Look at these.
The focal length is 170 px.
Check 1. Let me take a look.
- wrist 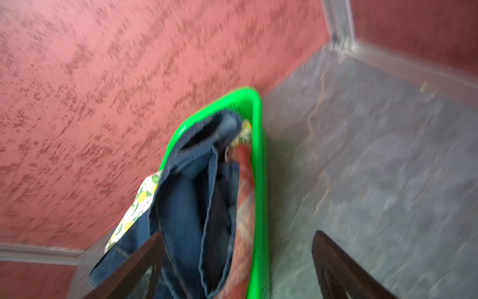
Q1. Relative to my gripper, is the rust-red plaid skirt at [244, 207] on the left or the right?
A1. Right

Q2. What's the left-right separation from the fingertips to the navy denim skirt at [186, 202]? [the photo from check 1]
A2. 0.063m left

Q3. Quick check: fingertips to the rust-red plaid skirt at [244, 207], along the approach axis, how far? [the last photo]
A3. 0.068m

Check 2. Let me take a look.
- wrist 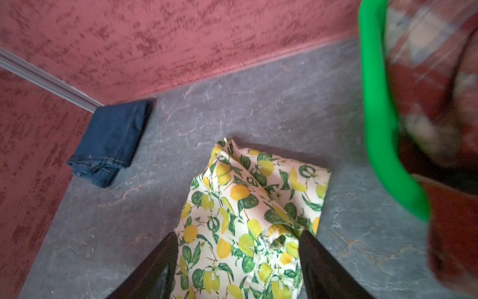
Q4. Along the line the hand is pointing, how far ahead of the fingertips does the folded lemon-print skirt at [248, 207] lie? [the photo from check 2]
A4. 0.077m

